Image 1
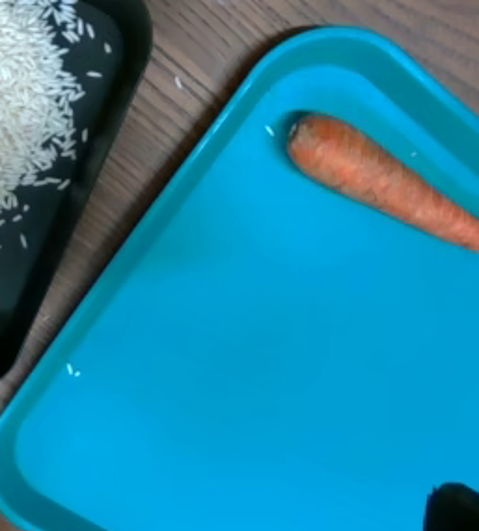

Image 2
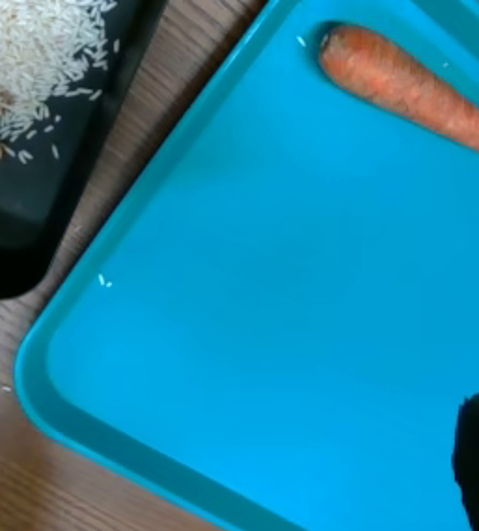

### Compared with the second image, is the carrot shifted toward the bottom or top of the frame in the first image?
Bottom.

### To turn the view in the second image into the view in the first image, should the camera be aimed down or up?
Up.

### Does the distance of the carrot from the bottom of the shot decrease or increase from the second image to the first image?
Decrease.

